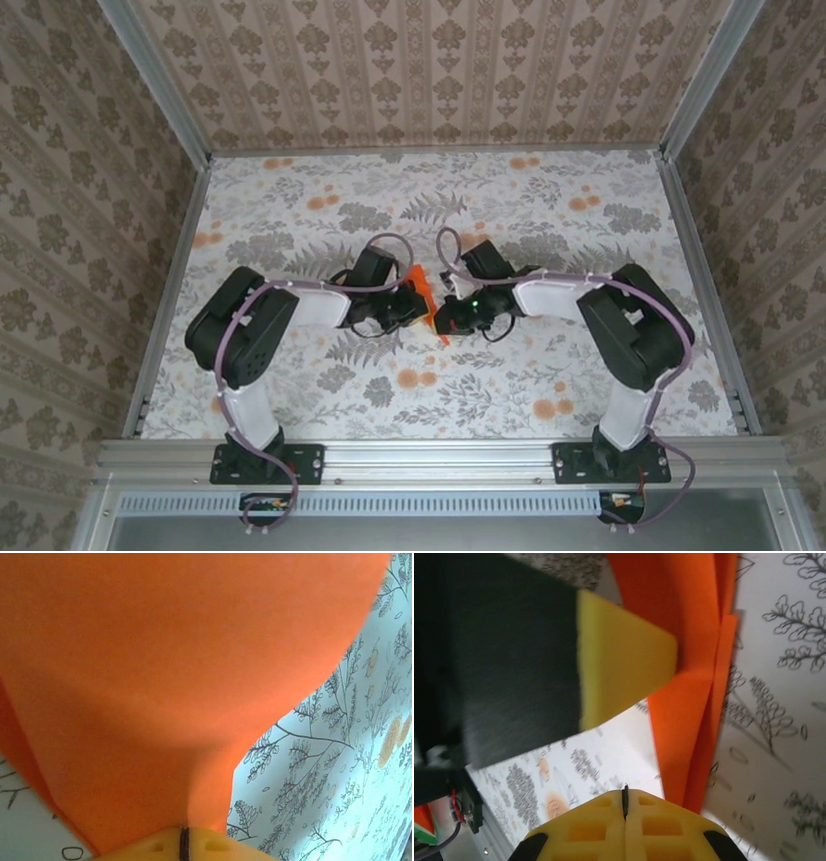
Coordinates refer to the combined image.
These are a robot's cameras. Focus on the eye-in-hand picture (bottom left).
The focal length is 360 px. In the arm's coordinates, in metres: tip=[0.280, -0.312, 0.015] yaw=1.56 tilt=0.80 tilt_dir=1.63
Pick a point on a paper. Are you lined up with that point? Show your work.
Paper: pixel (154, 658)
Where the gripper would land if lowered vertically: (175, 841)
Offset right in the image ≈ -0.007 m
Offset up in the image ≈ 0.051 m
Image right, in the arm's axes = (cos(yaw), sin(yaw)) = (cos(1.56), sin(1.56)) = (0.011, 1.000)
Image up, in the arm's axes = (-sin(yaw), cos(yaw)) = (-1.000, 0.011)
Move = offset right * image right + offset up * image up = -0.007 * (0.011, 1.000) + 0.051 * (-1.000, 0.011) = (-0.051, -0.006) m
Goal = tip + move = (0.280, -0.312) + (-0.051, -0.006) = (0.229, -0.318) m
Length of the move = sqrt((-0.051)^2 + (-0.006)^2) = 0.051 m
Lined up (within 0.02 m)? 0.051 >= 0.02, so no
